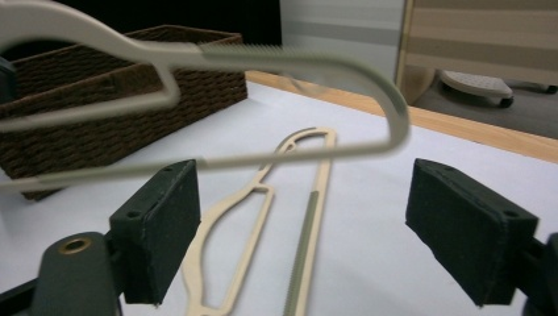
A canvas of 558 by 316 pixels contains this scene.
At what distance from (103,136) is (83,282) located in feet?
1.335

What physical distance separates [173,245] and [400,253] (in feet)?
0.761

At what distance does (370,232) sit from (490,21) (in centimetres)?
128.5

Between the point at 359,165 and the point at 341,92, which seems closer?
the point at 359,165

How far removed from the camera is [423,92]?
1823mm

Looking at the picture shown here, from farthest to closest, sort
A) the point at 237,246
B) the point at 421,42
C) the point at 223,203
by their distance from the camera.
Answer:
the point at 421,42
the point at 223,203
the point at 237,246

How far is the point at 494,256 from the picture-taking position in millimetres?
66

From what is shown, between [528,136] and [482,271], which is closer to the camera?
[482,271]

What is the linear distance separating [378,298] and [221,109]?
407mm

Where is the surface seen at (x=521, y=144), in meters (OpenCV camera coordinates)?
(0.333, -0.018, 0.388)

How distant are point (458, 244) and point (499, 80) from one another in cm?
202.5

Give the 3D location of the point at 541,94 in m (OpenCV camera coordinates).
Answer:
(1.524, -0.368, 1.646)

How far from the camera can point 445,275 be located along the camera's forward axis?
23.4cm

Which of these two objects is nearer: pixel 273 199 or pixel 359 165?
pixel 273 199

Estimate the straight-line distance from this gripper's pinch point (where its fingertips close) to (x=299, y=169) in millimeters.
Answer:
255

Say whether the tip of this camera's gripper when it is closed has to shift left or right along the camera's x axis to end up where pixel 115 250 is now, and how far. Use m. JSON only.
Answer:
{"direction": "left", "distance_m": 0.047}

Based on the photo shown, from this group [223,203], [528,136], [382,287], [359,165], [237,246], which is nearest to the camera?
[382,287]

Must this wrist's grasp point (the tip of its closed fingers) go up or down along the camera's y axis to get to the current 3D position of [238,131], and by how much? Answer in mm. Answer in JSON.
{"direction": "up", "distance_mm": 49}

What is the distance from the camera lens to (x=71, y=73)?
0.549 meters

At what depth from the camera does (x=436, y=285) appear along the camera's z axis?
22.8 centimetres

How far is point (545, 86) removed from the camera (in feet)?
5.620

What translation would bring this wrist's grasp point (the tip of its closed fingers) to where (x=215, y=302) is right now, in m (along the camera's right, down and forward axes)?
(-0.061, 0.113, 0.123)

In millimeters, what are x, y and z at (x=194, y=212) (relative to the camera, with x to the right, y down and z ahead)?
(-27, 18, 93)

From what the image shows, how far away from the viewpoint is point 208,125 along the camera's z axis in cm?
48.5

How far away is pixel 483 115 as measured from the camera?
1.539 meters

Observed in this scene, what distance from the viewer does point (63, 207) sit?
0.353 metres

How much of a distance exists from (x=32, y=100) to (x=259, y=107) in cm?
31.9
